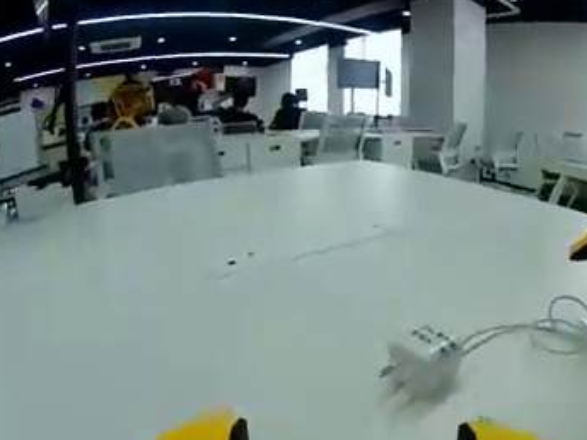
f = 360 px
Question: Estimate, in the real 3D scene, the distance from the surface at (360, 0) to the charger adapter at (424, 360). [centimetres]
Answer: 531 centimeters

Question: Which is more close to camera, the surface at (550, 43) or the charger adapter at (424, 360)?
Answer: The charger adapter at (424, 360)

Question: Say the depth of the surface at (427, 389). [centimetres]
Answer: 21 centimeters

